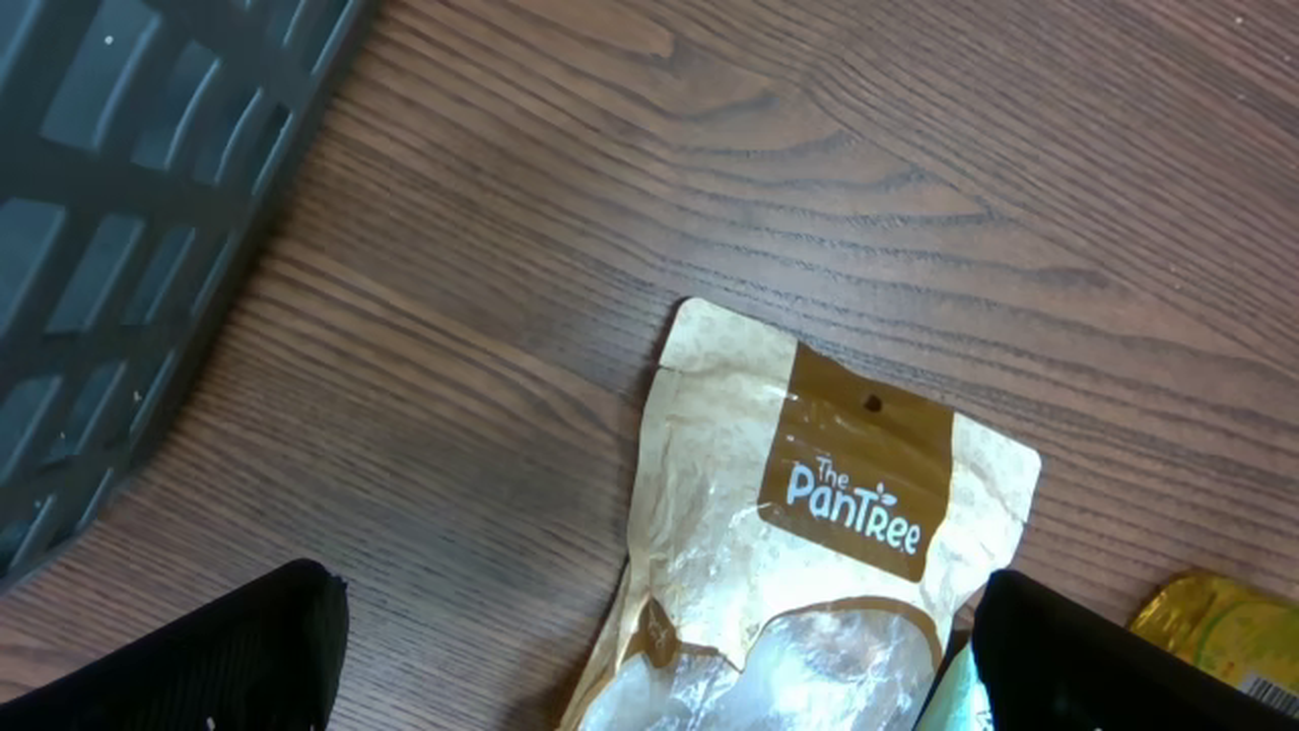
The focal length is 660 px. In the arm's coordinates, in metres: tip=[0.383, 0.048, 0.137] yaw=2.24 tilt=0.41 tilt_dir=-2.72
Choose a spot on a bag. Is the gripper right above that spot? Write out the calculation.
Bag: at (814, 506)
Spot straight below the gripper: (605, 437)
Offset right in the picture ~ 0.066 m
Offset up in the picture ~ -0.018 m
Picture right, in the arm's axes = (cos(yaw), sin(yaw)) = (cos(2.24), sin(2.24)) = (-0.620, 0.784)
Picture up, in the arm's axes = (-sin(yaw), cos(yaw)) = (-0.784, -0.620)
Move = offset right * picture right + offset up * picture up = 0.066 * (-0.620, 0.784) + (-0.018) * (-0.784, -0.620) = (-0.027, 0.063) m
New position = tip + move = (0.383, 0.048) + (-0.027, 0.063) = (0.356, 0.111) m
Distance to move = sqrt((-0.027)**2 + 0.063**2) = 0.069 m
Lined up (within 0.02 m)? 0.069 >= 0.02, so no
